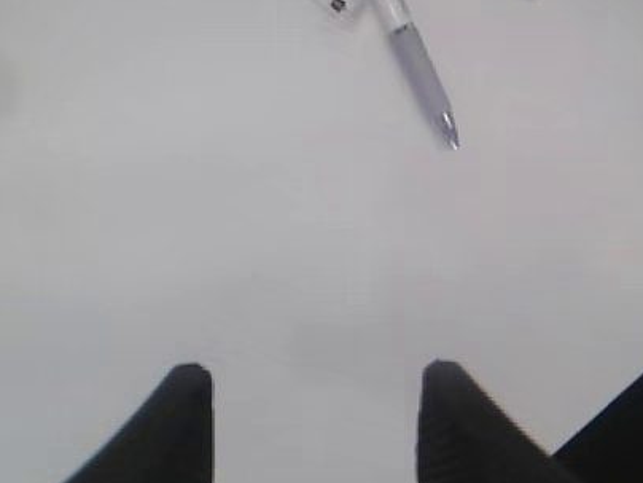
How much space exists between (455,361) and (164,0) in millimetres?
199

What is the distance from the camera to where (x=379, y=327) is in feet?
1.128

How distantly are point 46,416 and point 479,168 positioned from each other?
0.698 ft

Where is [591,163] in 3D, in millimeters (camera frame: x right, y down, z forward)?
(119, -35, 348)

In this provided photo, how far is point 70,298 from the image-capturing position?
1.075 feet

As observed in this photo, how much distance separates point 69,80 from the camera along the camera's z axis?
32.0 cm

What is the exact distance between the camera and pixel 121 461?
0.294ft

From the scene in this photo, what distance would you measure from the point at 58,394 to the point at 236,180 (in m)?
0.117

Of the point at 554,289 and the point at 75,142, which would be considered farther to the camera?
the point at 554,289

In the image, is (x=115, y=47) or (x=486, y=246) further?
(x=486, y=246)

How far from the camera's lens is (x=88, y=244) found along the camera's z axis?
0.327m

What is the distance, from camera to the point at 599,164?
349 mm

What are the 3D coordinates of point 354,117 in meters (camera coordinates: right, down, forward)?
(0.014, -0.053, 0.335)

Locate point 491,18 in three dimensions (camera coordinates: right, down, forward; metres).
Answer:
(0.073, -0.096, 0.338)

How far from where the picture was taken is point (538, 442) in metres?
0.358

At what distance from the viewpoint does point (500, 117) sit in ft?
1.121

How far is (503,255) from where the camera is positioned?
34.7 cm

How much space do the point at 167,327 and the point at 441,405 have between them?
24.3 cm

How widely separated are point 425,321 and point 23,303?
171 mm

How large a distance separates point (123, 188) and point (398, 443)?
16.3 cm
